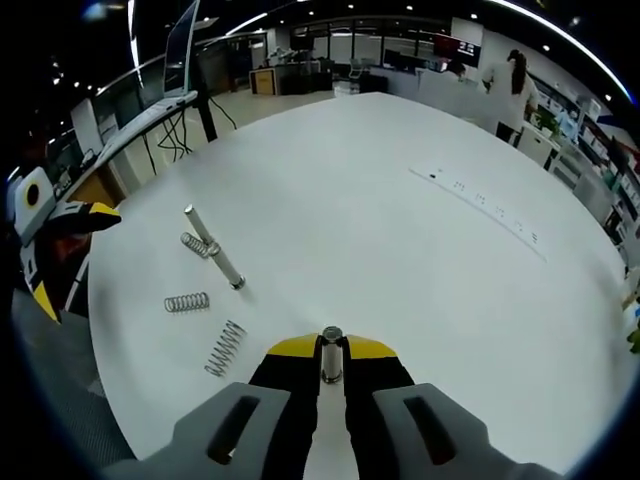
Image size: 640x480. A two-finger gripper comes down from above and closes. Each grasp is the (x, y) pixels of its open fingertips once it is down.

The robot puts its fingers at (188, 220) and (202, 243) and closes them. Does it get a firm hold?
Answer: Yes

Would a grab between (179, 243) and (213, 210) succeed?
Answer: Yes

